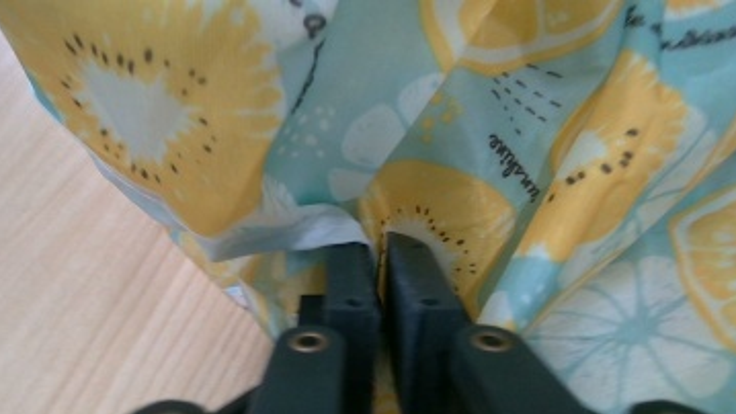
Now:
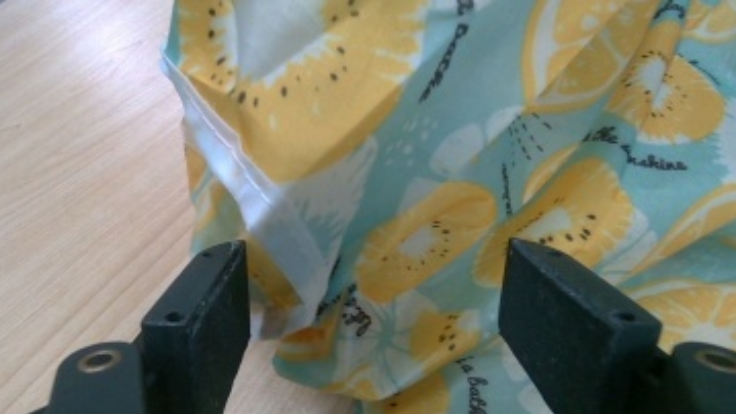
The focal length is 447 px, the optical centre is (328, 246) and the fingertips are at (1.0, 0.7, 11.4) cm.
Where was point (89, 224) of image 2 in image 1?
[68, 277]
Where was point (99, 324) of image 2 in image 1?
[95, 384]
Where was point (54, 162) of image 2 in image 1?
[25, 220]
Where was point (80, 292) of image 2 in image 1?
[71, 352]
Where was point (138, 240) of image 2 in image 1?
[117, 283]
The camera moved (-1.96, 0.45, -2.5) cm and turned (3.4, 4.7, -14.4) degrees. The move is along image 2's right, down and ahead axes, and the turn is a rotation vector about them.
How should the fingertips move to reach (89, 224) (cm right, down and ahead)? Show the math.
Match in image 1: (68, 277)
Lens distortion: small
Without the rotation = (68, 277) rotated by (-3.4, -4.7, 14.4) degrees = (13, 232)
Shift in x = 13 - 89 = -76 px
Pixels from centre = 13 - 328 = -315 px
Depth = (focal length × move right - pixels from centre × move ahead) / shift = (447 × (-1.96) - (-315) × (-2.5)) / (-76) = (-876.12 - 787.5) / (-76) = -1663.62 / (-76) = 21.9 cm
Right of the camera = (x - centre x) × depth / focal length = (89 - 328) × 21.9 / 447 = -11.7 cm
Down from the camera = (y - centre y) × depth / focal length = (224 - 246) × 21.9 / 447 = -1.1 cm
Offset = (right, down, depth) - fingertips = (-11.7, -1.1, 21.9) - (1.0, 0.7, 11.4) = (-12.7, -1.8, 10.5) cm
If I closed now, would that point be between the fingertips? no
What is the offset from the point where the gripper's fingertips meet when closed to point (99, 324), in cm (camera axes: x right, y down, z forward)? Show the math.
Match in image 1: (95, 384)
Lens distortion: small
Without the rotation = (95, 384) rotated by (-3.4, -4.7, 14.4) degrees = (9, 349)
Shift in x = 9 - 99 = -90 px
Pixels from centre = 9 - 328 = -319 px
Depth = (focal length × move right - pixels from centre × move ahead) / shift = (447 × (-1.96) - (-319) × (-2.5)) / (-90) = (-876.12 - 797.5) / (-90) = -1673.62 / (-90) = 18.6 cm
Right of the camera = (x - centre x) × depth / focal length = (99 - 328) × 18.6 / 447 = -9.5 cm
Down from the camera = (y - centre y) × depth / focal length = (324 - 246) × 18.6 / 447 = 3.2 cm
Offset = (right, down, depth) - fingertips = (-9.5, 3.2, 18.6) - (1.0, 0.7, 11.4) = (-10.5, 2.5, 7.2) cm
If I closed now, would that point be between the fingertips? no
